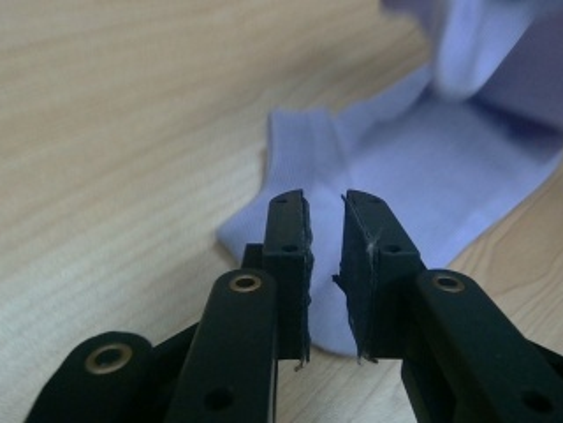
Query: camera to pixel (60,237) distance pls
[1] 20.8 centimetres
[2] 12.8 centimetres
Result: 2
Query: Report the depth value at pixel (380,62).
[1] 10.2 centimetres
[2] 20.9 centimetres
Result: 2
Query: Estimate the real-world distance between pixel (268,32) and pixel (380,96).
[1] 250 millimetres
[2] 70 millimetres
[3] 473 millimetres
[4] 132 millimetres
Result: 2
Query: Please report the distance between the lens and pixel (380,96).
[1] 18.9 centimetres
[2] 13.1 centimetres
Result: 1
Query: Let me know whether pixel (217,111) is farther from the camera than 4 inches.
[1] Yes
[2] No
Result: 1
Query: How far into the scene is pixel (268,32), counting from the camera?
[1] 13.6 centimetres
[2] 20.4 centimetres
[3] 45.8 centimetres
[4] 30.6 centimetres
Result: 2
